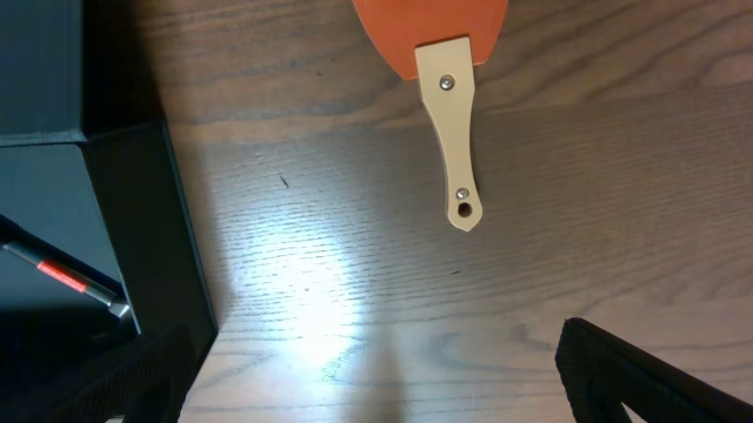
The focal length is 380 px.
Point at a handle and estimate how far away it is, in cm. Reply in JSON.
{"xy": [442, 58], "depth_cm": 23.2}
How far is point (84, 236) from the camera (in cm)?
28.5
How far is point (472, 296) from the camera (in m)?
0.313
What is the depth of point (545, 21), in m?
0.242
